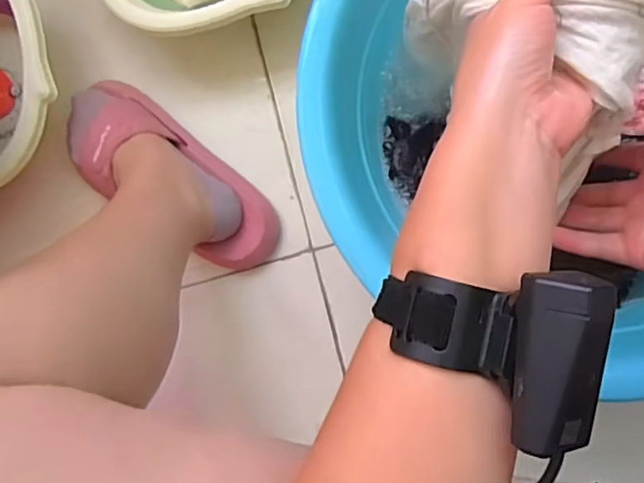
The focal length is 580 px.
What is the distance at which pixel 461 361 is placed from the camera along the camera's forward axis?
0.242 metres

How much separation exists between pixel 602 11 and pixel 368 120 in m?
0.265

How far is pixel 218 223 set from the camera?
59.9 centimetres

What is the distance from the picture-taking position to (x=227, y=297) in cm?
65.6

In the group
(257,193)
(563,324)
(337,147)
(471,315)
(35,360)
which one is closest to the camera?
(563,324)

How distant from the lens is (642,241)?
337mm

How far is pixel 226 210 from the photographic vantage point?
0.607 meters

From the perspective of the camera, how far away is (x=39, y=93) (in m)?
0.606

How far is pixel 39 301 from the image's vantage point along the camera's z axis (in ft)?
1.109

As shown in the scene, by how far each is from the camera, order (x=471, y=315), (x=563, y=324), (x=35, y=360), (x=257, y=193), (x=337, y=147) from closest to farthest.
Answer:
(x=563, y=324), (x=471, y=315), (x=35, y=360), (x=337, y=147), (x=257, y=193)

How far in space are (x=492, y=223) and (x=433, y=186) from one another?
32mm

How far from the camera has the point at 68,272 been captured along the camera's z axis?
359 mm

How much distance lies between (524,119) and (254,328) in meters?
0.459

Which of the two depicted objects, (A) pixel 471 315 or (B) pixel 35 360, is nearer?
(A) pixel 471 315

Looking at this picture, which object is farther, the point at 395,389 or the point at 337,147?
the point at 337,147

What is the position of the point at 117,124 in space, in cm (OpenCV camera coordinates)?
(-20.3, -12.2, 61.6)

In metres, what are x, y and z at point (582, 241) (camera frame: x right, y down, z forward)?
(0.175, 0.000, 0.368)

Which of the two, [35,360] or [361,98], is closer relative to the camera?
[35,360]

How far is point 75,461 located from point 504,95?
24.1cm

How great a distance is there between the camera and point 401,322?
10.08 inches

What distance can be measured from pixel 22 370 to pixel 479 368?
220mm

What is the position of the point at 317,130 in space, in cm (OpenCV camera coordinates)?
(-0.3, -9.0, 46.1)

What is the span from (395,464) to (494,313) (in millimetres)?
72
